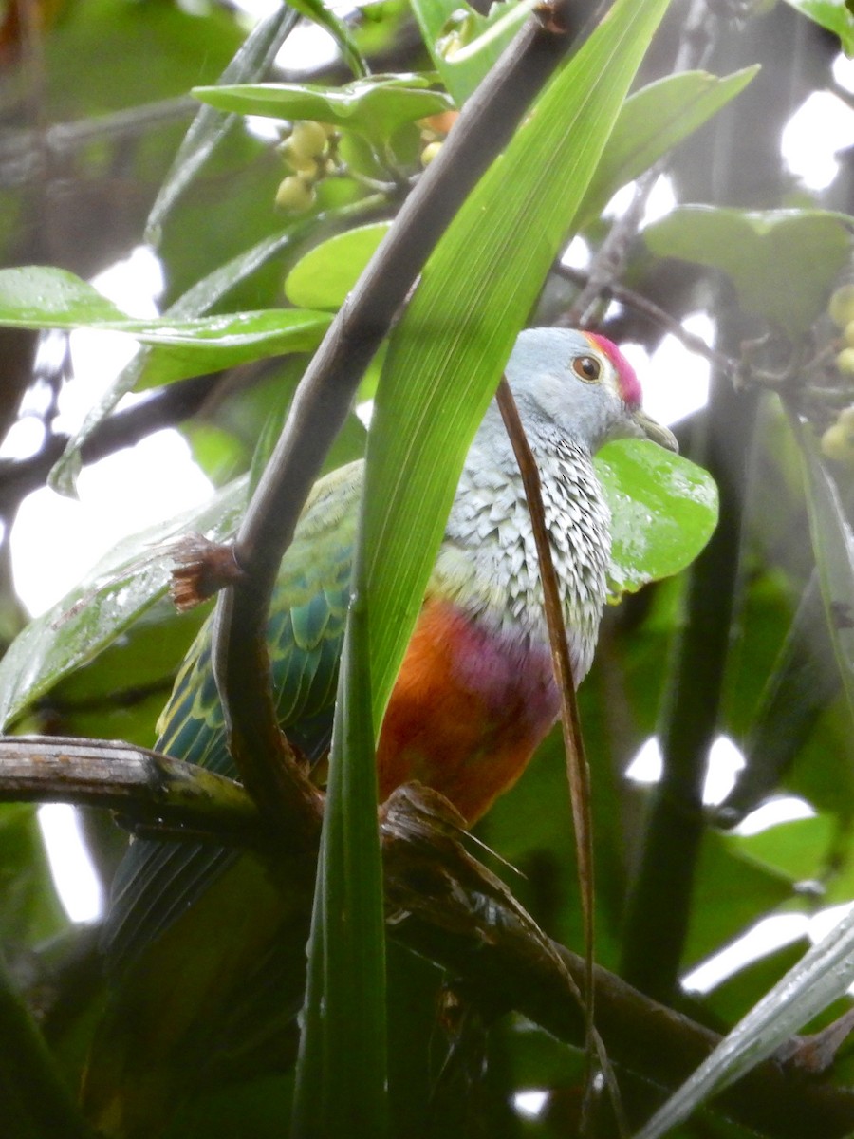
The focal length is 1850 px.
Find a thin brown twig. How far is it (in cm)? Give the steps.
Position in the image: (565, 706)
Opposite edges: (502, 376), (616, 1105)
Size in pixels = √((616 − 502)² + (1105 − 376)²) = 738 px
Physical size ≈ 16.0 cm
Depth = focal length × physical size ÷ size in pixels = 1850 × 16.0 ÷ 738 = 40.1 cm
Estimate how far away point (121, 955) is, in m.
0.530
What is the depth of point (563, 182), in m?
0.361
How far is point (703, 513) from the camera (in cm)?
52.8
